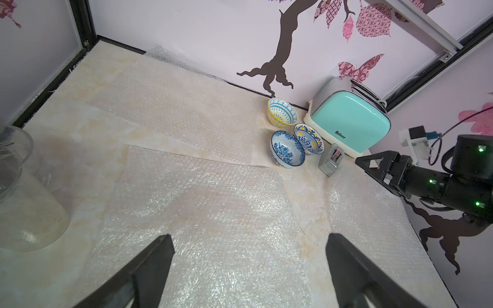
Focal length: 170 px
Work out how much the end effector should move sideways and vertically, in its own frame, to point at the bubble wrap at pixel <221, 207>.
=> The gripper should go 5.5 centimeters left and 18.7 centimeters down.
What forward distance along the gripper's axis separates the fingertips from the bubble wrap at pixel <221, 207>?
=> 22.0 centimeters in the pointing direction.
